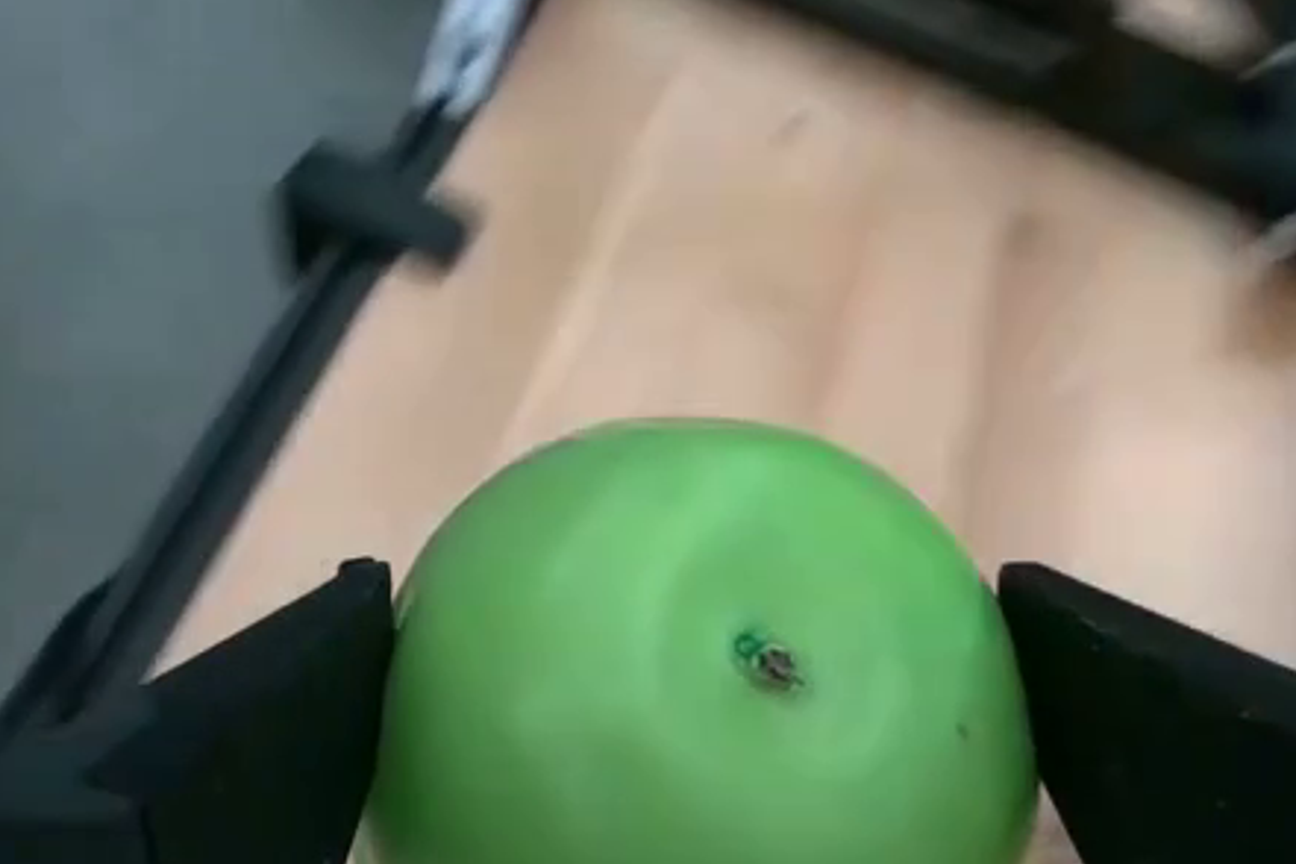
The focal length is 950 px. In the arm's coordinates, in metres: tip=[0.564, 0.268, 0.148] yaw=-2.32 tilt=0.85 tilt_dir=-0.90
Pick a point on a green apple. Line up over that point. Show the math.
Green apple: at (697, 680)
Going straight down, the gripper lands at: (706, 593)
Gap right in the image: about -0.006 m
Gap up in the image: about -0.015 m
Image right, in the arm's axes = (cos(yaw), sin(yaw)) = (cos(-2.32), sin(-2.32)) = (-0.681, -0.732)
Image up, in the arm's axes = (-sin(yaw), cos(yaw)) = (0.732, -0.681)
Move = gap right * image right + gap up * image up = -0.006 * (-0.681, -0.732) + (-0.015) * (0.732, -0.681) = (-0.007, 0.015) m
New position = tip + move = (0.564, 0.268) + (-0.007, 0.015) = (0.557, 0.283) m
Distance to move = sqrt((-0.007)^2 + 0.015^2) = 0.017 m
Lined up already (within 0.02 m)? 0.017 < 0.02, so yes
